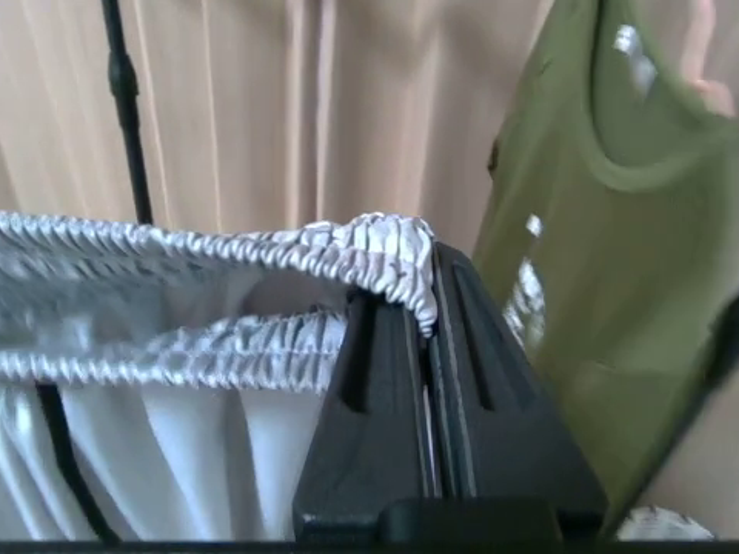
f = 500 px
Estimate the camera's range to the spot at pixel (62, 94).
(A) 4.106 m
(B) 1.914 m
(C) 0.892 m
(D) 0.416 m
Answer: (C)
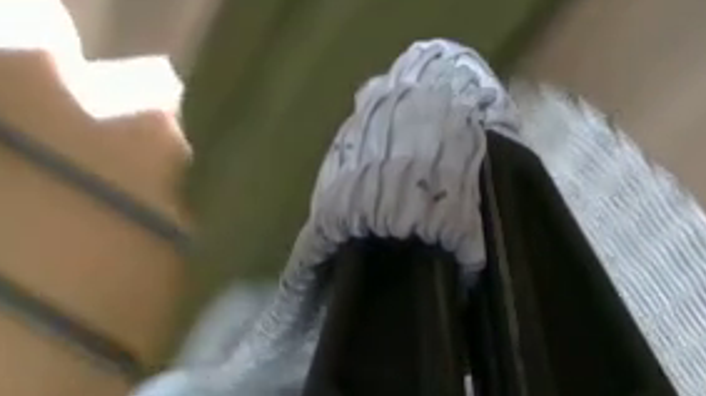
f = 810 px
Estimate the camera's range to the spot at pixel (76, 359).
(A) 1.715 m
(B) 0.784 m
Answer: (B)
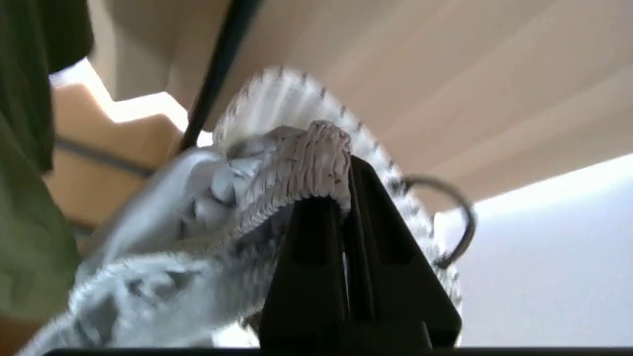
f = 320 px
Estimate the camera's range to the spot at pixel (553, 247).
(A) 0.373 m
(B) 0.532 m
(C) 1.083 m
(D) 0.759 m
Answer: (D)
